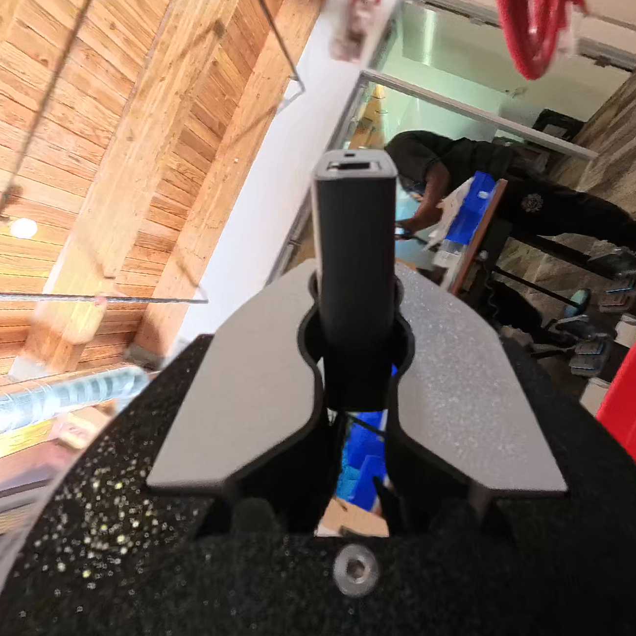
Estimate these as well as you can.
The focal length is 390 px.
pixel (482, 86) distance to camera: 177 inches
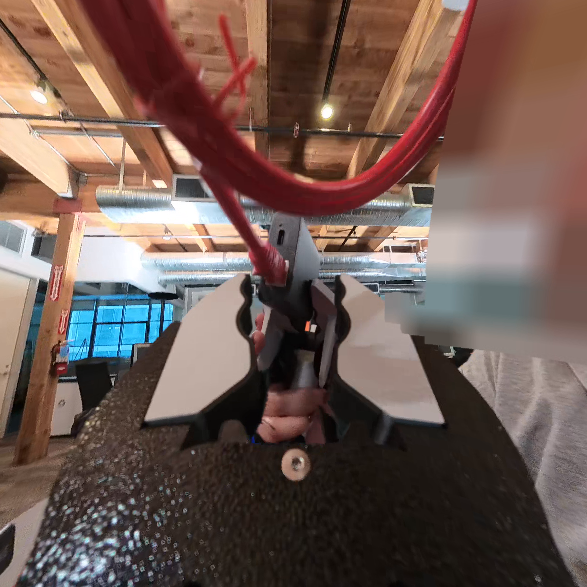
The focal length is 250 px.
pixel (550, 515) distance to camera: 9 inches
